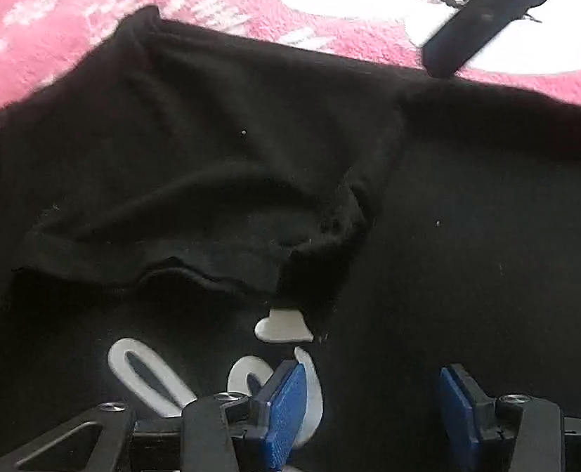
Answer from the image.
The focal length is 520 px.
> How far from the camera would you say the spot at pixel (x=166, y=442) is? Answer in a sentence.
In this image, the depth of the spot at pixel (x=166, y=442) is roughly 94 mm.
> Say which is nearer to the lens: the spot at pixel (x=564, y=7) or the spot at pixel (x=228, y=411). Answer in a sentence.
Between the spot at pixel (x=564, y=7) and the spot at pixel (x=228, y=411), the one more in the foreground is the spot at pixel (x=228, y=411).
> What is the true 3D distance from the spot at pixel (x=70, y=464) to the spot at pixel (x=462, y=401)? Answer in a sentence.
From the spot at pixel (x=70, y=464) to the spot at pixel (x=462, y=401) it is 82 mm.
